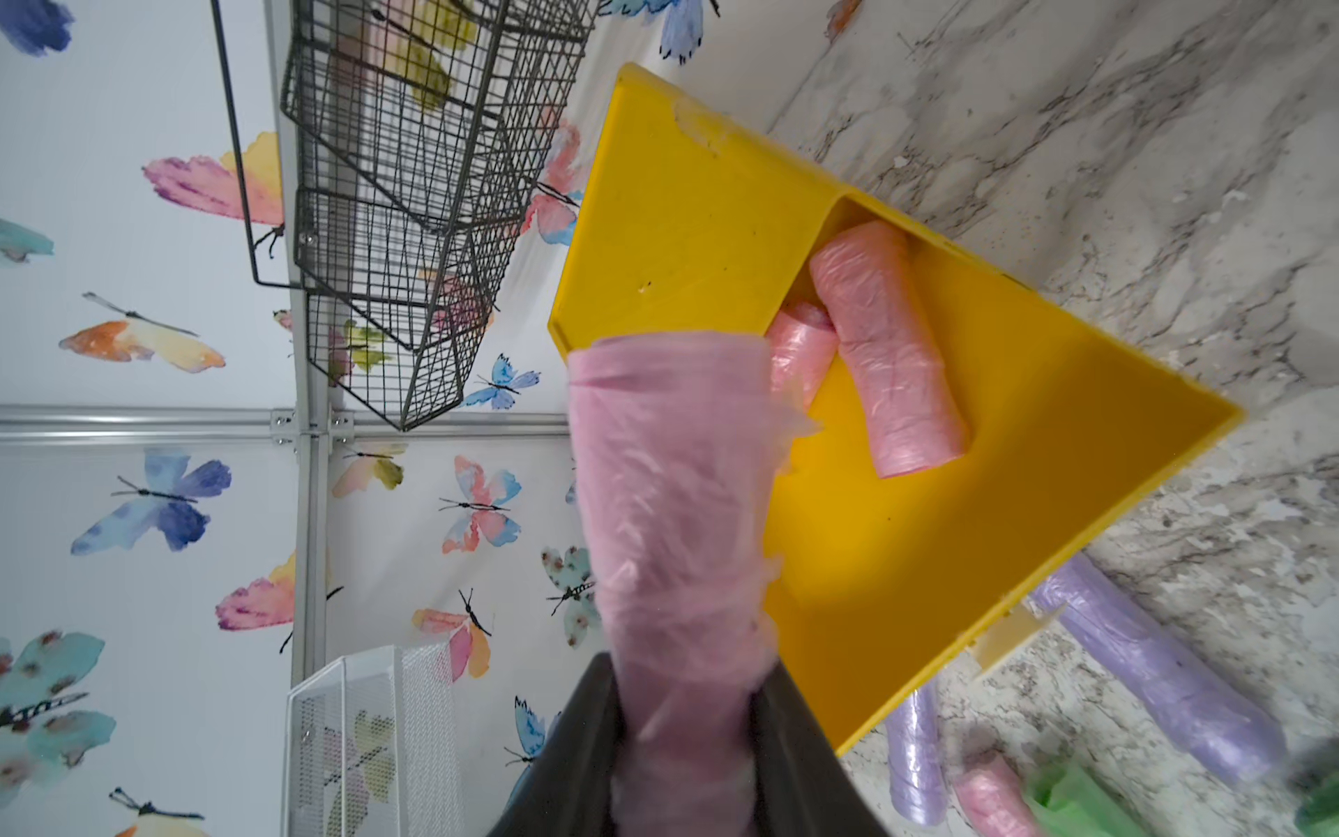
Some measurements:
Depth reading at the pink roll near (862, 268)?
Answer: Roughly 20.3 cm.
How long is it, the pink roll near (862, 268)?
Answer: Roughly 10.1 cm.
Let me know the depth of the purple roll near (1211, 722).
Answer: Roughly 22.2 cm.
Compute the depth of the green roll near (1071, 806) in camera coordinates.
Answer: Roughly 26.0 cm.
